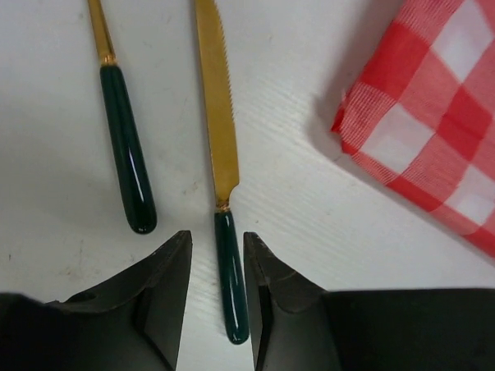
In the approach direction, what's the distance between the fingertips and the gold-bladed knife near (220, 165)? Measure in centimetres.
3.8 cm
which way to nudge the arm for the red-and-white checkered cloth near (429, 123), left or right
right
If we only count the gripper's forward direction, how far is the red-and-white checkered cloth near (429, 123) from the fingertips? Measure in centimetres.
5.1 cm
